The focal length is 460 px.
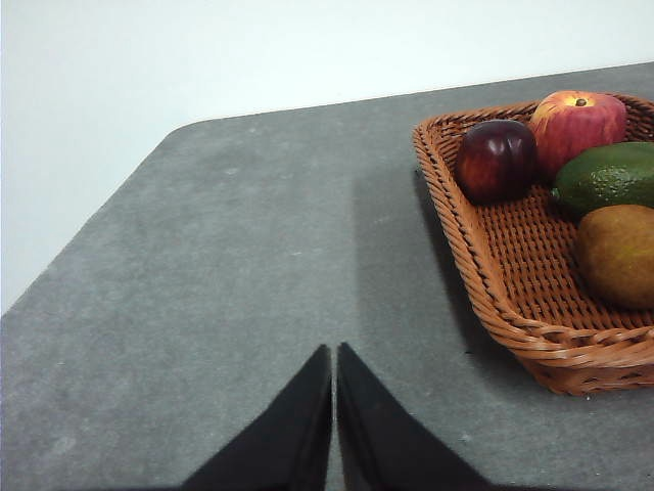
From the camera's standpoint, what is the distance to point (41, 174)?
29.61 inches

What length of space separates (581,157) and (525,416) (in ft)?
0.62

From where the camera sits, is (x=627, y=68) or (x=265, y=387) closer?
(x=265, y=387)

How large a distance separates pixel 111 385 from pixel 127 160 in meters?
0.55

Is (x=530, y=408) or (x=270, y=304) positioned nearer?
(x=530, y=408)

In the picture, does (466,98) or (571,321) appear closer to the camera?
(571,321)

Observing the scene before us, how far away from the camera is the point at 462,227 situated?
0.27 metres

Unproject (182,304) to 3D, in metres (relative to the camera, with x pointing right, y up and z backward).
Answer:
(-0.111, -0.042, -0.338)

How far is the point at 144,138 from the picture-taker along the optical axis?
0.72 m

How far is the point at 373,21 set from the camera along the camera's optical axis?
0.64 metres

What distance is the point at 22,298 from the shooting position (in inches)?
14.61

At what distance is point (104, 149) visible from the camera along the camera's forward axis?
734mm

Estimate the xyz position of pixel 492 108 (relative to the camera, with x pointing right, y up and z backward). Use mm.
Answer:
(139, 121, -412)

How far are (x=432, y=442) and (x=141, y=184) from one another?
528mm

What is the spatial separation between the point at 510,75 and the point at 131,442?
2.220 ft

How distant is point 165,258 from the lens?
0.39 meters

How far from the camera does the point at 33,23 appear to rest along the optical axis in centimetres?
63.5

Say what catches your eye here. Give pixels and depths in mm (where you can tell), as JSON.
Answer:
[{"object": "yellowish fruit", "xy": [618, 257], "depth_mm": 240}, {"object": "wicker basket", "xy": [511, 297]}, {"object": "tabletop", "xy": [226, 266], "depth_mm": 370}, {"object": "avocado", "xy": [608, 177], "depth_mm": 306}]
